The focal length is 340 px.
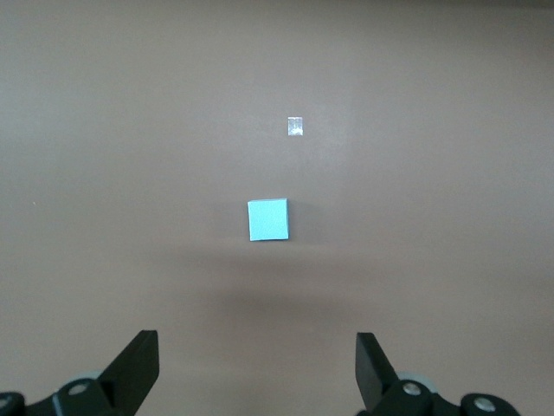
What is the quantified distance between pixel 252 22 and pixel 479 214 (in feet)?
1.602

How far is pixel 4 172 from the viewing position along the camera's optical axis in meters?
0.581

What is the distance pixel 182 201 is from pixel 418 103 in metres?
0.424

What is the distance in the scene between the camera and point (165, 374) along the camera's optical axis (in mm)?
604

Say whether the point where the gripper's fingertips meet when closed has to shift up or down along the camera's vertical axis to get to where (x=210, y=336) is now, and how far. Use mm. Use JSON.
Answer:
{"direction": "down", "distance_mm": 160}

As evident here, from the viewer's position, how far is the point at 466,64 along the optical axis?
0.533 metres

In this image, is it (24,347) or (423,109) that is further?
(24,347)

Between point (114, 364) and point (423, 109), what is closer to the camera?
point (114, 364)

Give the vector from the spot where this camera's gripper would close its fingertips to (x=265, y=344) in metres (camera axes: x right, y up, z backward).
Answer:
(-0.015, -0.172, -0.428)

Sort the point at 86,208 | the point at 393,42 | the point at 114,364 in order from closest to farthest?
the point at 114,364 < the point at 393,42 < the point at 86,208

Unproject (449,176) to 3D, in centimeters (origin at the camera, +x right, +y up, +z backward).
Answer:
(28.1, 5.8, -55.1)

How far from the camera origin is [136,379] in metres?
0.127

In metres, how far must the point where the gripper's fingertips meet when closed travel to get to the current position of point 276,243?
0.410

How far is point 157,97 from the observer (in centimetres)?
55.7

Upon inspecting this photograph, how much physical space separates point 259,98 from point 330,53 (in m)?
0.135

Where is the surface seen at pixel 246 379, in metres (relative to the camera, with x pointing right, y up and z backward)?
(-0.060, -0.300, -0.600)

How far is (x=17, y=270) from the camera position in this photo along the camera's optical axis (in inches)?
23.50

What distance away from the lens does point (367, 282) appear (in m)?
0.574

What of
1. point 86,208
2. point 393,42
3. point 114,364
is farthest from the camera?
point 86,208

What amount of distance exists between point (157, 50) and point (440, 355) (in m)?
0.707

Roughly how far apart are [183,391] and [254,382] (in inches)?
5.12

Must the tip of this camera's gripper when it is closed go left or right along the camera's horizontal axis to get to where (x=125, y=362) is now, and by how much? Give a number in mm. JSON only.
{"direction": "left", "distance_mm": 46}

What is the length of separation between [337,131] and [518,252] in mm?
367

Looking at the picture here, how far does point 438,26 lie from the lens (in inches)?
20.84

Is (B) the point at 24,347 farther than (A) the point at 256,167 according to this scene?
Yes

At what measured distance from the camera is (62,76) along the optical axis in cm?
56.0

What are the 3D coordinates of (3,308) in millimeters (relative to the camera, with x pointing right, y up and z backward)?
(-501, -175, -605)
